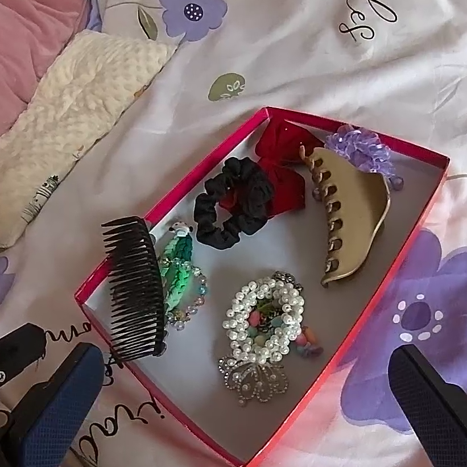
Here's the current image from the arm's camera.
Question: Could a parallel gripper set to 2 inches close around the black scrunchie?
Answer: no

Question: depth of the black scrunchie
[inches] A rough figure will do. Don't use digits.
Answer: twelve inches

Question: The red bow or the black comb, farther from camera?
Answer: the red bow

